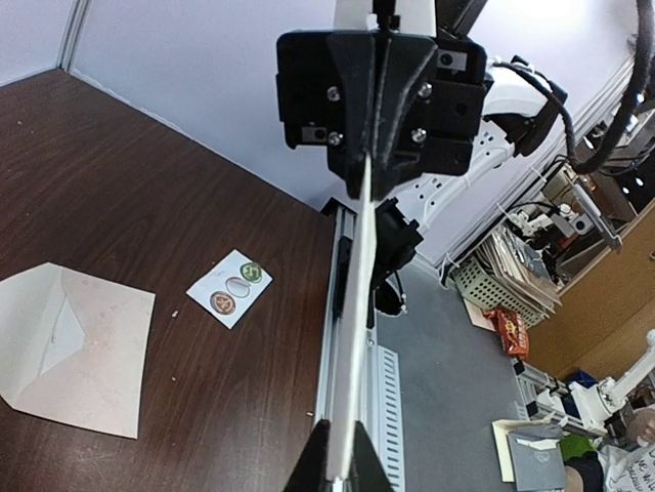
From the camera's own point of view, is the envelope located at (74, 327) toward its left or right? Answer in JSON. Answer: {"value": "left"}
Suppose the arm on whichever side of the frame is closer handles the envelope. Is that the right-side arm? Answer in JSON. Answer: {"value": "no"}
